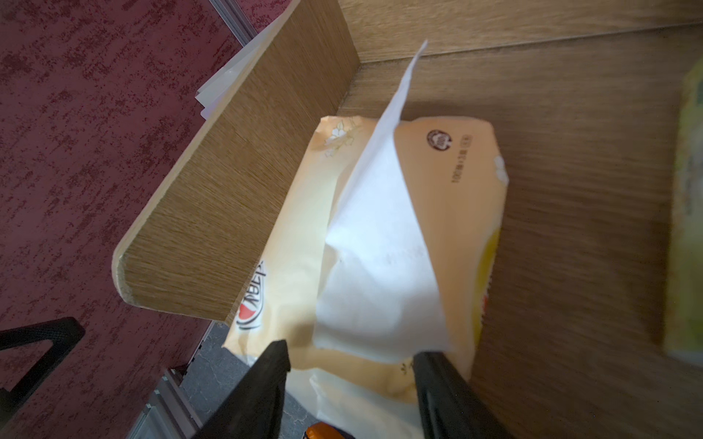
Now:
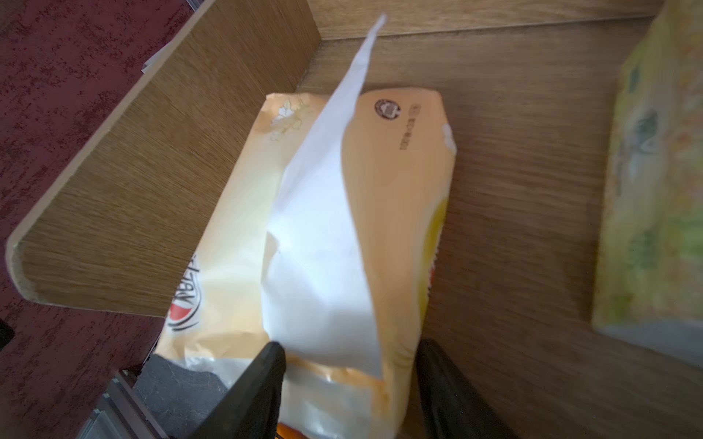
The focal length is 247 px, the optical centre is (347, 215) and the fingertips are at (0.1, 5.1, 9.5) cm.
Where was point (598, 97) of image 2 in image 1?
[659, 109]
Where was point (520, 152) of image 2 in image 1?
[572, 167]
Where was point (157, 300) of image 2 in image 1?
[219, 305]
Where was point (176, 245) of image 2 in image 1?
[236, 257]
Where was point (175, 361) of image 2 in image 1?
[240, 357]
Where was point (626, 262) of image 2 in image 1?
[702, 284]
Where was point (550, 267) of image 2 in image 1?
[612, 287]
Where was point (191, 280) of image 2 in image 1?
[259, 283]
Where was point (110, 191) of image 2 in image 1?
[188, 210]
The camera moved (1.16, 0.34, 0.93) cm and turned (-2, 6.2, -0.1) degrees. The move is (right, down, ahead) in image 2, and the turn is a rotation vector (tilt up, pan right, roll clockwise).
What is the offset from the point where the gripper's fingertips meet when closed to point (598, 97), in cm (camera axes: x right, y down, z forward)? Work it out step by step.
Same point in image 1: (659, 109)
Lens distortion: small
With the camera's turn undone = (659, 109) rotated by (2, -6.2, 0.1) degrees = (602, 112)
Shift in y = 112 - 97 = 15 px
Pixels from centre = 112 - 215 = -103 px
Depth = (focal length * move down - pixels from centre * move ahead) / shift = (247 * 0.34 - (-103) * 0.93) / 15 = (83.98 - (-95.79)) / 15 = 179.77 / 15 = 12.0 cm
Right of the camera: about 12.3 cm
Down from the camera: about -5.4 cm
From the fingertips = (right, down, depth) - fingertips = (12.3, -5.4, 12.0) - (0.1, 5.1, 9.5) = (12.2, -10.5, 2.5) cm
If I closed now, would that point be between the fingertips? no
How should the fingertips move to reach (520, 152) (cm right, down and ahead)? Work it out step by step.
Same point in image 1: (572, 167)
Lens distortion: small
With the camera's turn undone = (572, 167) rotated by (2, -6.2, 0.1) degrees = (529, 163)
Shift in y = 163 - 152 = 11 px
Pixels from centre = 163 - 215 = -52 px
Depth = (focal length * move down - pixels from centre * move ahead) / shift = (247 * 0.34 - (-52) * 0.93) / 11 = (83.98 - (-48.36)) / 11 = 132.34 / 11 = 12.0 cm
Right of the camera: about 8.5 cm
Down from the camera: about -2.9 cm
From the fingertips = (right, down, depth) - fingertips = (8.5, -2.9, 12.0) - (0.1, 5.1, 9.5) = (8.4, -8.0, 2.5) cm
If I closed now, would that point be between the fingertips? no
